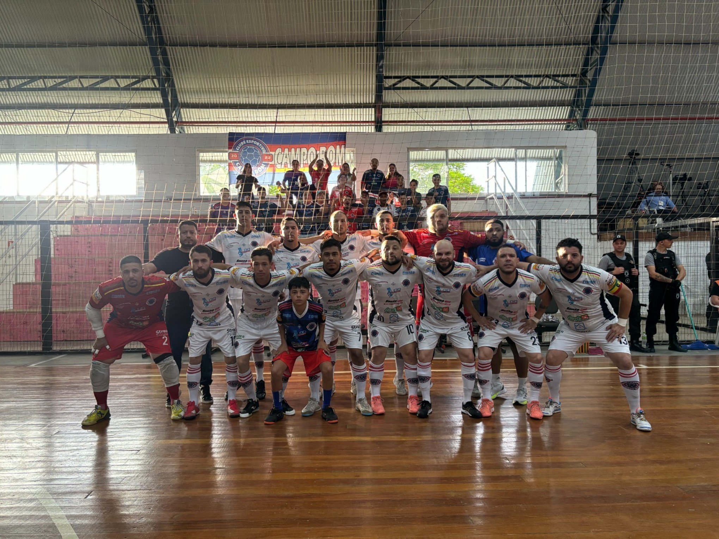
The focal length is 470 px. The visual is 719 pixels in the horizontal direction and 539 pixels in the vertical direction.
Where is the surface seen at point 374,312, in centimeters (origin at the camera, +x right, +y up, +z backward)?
(17, -50, -544)

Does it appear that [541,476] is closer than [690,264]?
Yes

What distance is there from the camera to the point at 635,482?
3391 millimetres

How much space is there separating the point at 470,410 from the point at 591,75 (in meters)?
14.6

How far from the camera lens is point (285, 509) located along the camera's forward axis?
3.03 metres

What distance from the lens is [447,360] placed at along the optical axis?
26.2ft

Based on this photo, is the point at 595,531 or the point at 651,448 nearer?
the point at 595,531

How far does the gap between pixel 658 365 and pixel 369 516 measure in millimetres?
6367

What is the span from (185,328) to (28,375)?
3.65 metres

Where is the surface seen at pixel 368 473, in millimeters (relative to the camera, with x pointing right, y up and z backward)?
(71, -1550, -3566)

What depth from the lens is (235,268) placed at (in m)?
5.20

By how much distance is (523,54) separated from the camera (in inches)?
594

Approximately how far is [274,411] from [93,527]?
212 centimetres

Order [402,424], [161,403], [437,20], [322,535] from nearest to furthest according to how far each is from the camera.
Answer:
[322,535] < [402,424] < [161,403] < [437,20]

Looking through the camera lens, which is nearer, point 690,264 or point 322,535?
point 322,535

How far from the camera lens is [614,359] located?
467cm

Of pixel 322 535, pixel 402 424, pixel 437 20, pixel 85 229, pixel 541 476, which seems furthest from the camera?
pixel 437 20

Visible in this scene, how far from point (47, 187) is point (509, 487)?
13.9 m

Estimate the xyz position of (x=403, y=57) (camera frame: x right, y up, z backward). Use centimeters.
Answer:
(142, 681, -1511)

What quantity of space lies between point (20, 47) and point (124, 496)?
16.6 metres

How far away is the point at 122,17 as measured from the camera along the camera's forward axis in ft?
46.0

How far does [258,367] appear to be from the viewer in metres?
5.69

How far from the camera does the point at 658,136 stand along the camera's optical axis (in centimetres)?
1695
